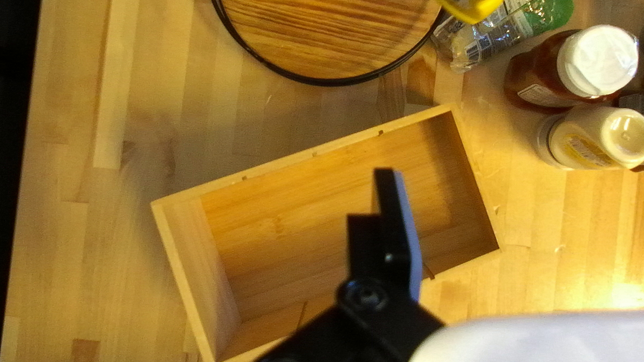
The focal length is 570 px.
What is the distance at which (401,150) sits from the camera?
0.560 meters

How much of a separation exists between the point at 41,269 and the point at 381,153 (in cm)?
36.6

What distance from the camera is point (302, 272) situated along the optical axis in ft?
1.864

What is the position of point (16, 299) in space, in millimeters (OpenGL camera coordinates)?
(-312, -121, -592)

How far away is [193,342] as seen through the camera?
586 millimetres

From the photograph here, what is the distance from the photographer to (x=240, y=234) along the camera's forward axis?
0.568 m

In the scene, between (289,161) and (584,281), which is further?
(584,281)

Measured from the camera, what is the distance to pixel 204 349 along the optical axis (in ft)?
1.468

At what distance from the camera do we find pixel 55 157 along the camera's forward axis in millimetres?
584

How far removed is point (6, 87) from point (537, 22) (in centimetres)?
68.8

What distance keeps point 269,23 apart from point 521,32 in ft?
0.807

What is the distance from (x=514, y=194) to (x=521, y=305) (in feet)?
0.365

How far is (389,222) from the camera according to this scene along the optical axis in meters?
0.122

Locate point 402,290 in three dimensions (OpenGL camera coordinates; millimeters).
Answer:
(15, -21, -108)

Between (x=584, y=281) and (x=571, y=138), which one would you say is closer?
(x=571, y=138)

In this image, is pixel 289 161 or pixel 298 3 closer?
pixel 289 161

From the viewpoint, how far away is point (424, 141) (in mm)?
558
